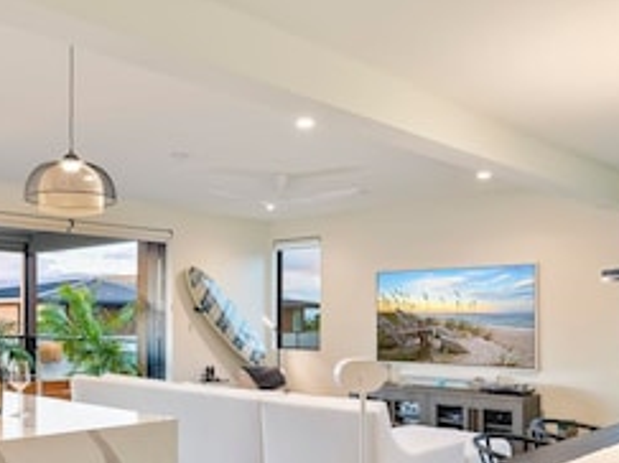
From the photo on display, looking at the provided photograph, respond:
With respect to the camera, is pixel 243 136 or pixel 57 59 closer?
pixel 57 59

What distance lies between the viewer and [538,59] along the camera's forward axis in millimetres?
4006

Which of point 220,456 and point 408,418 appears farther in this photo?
point 408,418

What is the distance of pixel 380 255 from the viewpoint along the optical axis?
848 centimetres

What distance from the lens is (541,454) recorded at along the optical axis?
3343 mm

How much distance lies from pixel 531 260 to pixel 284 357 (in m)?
3.39

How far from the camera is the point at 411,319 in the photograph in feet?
26.6

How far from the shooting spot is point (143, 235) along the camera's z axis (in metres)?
7.94

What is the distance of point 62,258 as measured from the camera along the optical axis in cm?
798

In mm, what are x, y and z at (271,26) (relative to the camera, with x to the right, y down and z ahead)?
(-197, -907, 3404)

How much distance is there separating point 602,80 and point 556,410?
377 centimetres

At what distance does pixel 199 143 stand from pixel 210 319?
10.4 ft

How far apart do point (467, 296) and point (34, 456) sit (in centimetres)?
585

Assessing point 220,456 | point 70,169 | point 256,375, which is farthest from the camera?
point 256,375

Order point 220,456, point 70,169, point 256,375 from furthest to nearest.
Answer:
point 256,375 → point 220,456 → point 70,169

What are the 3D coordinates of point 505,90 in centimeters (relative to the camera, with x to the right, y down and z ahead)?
(111, -78, 446)

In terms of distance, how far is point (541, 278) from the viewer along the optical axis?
7231mm

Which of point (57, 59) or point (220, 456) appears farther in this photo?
point (220, 456)

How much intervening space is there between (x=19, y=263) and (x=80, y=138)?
2.77 meters

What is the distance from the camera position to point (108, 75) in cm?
405

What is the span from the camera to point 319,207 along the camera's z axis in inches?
342

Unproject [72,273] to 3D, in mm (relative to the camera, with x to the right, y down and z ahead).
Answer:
(-2773, 504, 8013)

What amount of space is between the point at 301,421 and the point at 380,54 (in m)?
2.16
